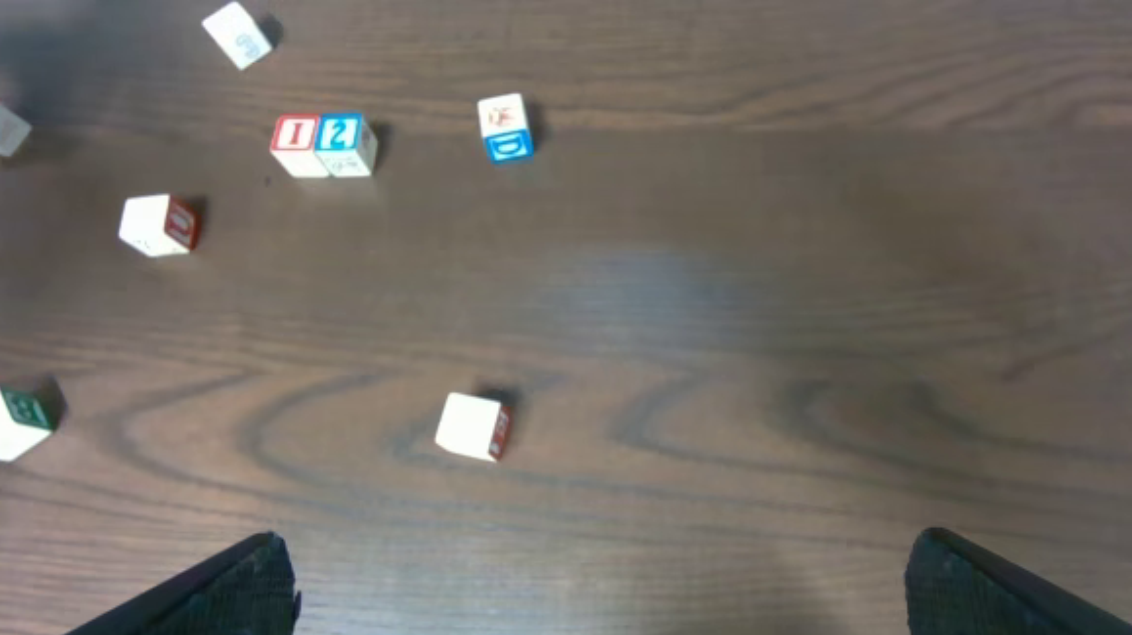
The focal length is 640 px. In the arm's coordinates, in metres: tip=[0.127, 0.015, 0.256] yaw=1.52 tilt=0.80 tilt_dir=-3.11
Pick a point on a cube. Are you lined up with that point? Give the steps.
Cube: at (472, 432)
Going straight down, the gripper lands at: (635, 589)
Gap right in the image ≈ -0.088 m
Gap up in the image ≈ 0.081 m
Image right, in the arm's axes = (cos(yaw), sin(yaw)) = (cos(1.52), sin(1.52)) = (0.051, 0.999)
Image up, in the arm's axes = (-sin(yaw), cos(yaw)) = (-0.999, 0.051)
Move = gap right × image right + gap up × image up = -0.088 × (0.051, 0.999) + 0.081 × (-0.999, 0.051) = (-0.085, -0.084) m
Target = tip + move = (0.127, 0.015) + (-0.085, -0.084) = (0.042, -0.069) m
Length of the move = √((-0.085)² + (-0.084)²) = 0.120 m
Lined up (within 0.02 m)? 0.120 ≥ 0.02, so no
